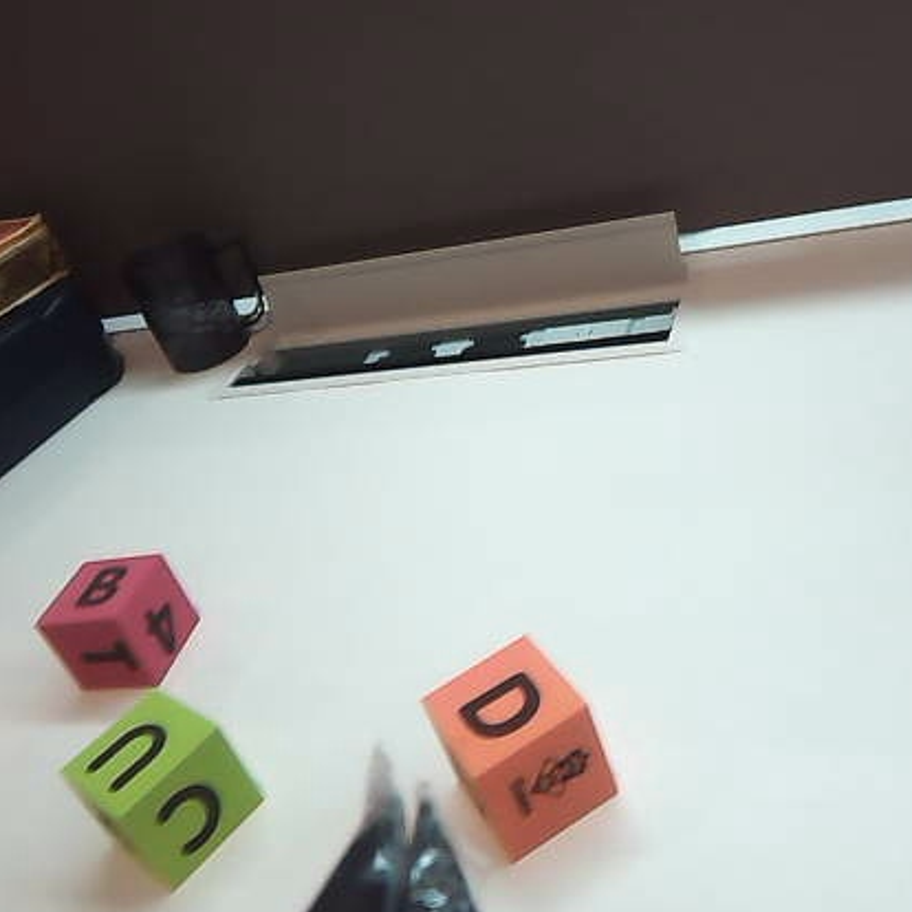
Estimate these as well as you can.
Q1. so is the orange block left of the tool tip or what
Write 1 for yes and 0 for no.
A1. 0

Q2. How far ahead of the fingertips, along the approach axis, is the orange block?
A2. Roughly 19.0cm.

